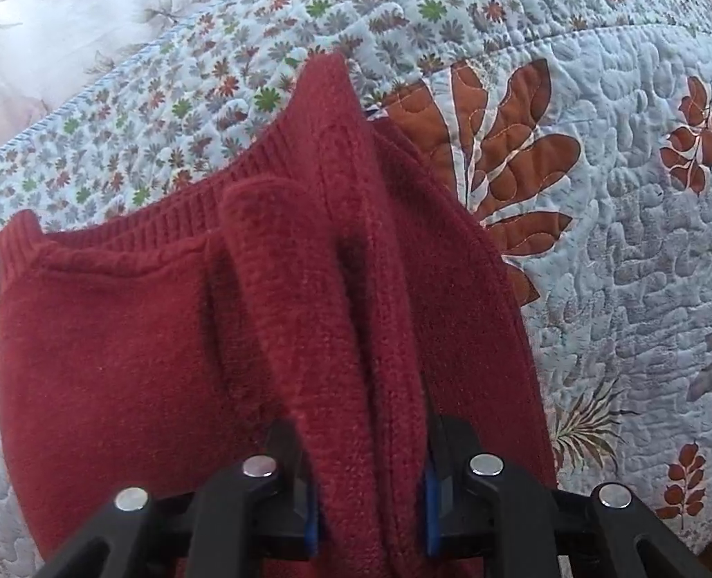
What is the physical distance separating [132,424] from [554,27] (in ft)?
0.95

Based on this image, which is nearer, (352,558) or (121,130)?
(352,558)

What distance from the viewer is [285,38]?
221mm

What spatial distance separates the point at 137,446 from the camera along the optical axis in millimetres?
118

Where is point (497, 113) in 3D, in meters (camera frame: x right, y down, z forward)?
(0.079, -0.098, 0.216)

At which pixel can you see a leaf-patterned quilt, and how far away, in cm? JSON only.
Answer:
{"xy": [682, 234], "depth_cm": 23.2}

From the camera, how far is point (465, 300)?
0.445ft

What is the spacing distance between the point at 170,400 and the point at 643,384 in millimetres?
340

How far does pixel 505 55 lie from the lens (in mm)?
212

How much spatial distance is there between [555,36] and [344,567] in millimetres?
273

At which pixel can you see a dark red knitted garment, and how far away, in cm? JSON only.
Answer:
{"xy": [128, 359], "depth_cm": 12.9}

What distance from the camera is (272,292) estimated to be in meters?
0.09

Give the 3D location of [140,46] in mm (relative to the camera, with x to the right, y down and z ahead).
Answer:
(-226, -249, 351)

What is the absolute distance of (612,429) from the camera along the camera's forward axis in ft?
1.02

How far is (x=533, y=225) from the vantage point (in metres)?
0.24

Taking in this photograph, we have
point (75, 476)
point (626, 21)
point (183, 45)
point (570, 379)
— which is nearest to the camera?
point (75, 476)

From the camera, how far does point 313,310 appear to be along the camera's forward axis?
0.282ft

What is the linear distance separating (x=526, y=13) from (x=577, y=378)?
0.27 meters

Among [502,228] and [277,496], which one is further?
[502,228]
